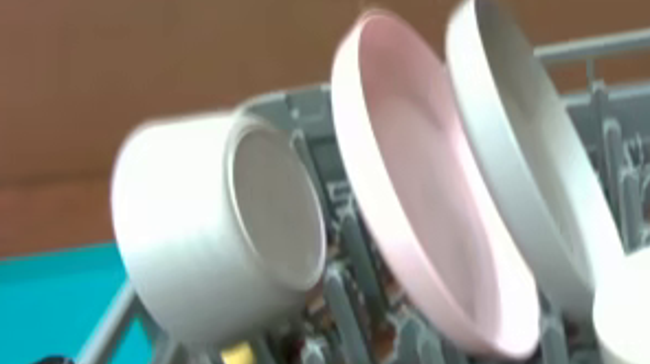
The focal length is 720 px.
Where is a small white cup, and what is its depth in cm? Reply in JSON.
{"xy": [216, 205], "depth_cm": 29.9}
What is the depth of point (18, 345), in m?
0.51
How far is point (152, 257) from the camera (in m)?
0.29
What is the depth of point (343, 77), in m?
0.31
